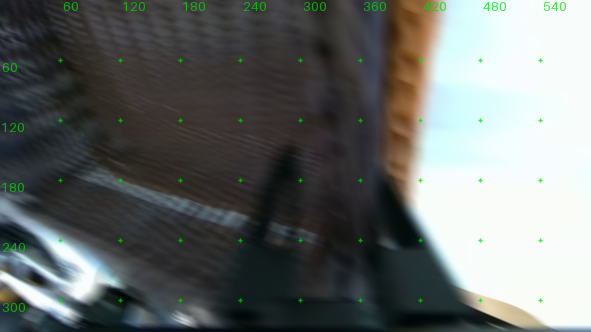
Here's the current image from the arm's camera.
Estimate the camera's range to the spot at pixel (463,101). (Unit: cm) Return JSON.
{"value_cm": 23.5}
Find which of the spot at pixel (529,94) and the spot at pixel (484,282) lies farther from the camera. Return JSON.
{"value": "spot at pixel (484,282)"}
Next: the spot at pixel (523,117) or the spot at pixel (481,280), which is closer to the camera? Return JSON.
{"value": "spot at pixel (523,117)"}
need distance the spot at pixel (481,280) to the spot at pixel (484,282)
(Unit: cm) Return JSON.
{"value_cm": 0.3}
